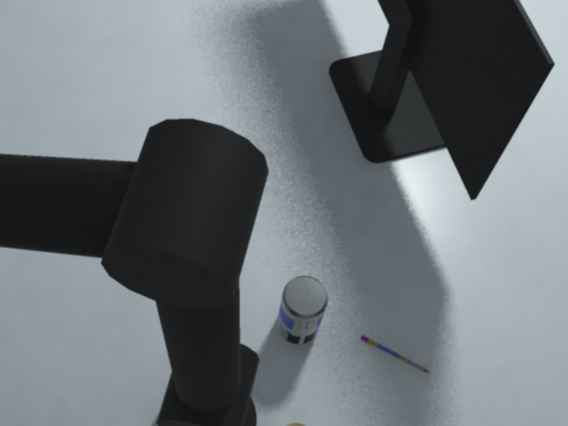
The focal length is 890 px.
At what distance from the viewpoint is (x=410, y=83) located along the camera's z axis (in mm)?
1603

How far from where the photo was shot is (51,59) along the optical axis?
157.8 cm

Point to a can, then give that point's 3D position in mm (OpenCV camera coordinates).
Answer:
[301, 309], at (25, 137, 1272)

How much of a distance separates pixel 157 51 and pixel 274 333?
0.569 metres

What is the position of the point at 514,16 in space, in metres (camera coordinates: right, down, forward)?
(0.281, -0.240, 1.100)

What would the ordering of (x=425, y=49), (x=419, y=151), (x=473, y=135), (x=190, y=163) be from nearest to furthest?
(x=190, y=163) → (x=473, y=135) → (x=425, y=49) → (x=419, y=151)

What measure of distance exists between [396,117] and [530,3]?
0.392 m

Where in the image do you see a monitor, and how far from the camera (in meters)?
[455,74], 1.297 meters

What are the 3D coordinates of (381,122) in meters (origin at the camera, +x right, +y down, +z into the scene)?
(0.169, -0.157, 1.561)

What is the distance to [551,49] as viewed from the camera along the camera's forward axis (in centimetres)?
167.5

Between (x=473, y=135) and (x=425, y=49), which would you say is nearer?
(x=473, y=135)

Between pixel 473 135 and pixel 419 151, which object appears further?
pixel 419 151

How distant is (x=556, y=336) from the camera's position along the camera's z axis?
1.417 metres

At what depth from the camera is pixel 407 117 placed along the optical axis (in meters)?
1.570

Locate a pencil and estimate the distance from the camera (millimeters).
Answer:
(393,353), 1375 millimeters

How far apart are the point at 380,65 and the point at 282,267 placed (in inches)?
14.91

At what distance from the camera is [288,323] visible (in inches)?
51.53

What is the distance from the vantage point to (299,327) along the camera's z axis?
1306 millimetres

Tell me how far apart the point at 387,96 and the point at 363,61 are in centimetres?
13.8

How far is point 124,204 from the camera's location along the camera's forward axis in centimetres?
68.2
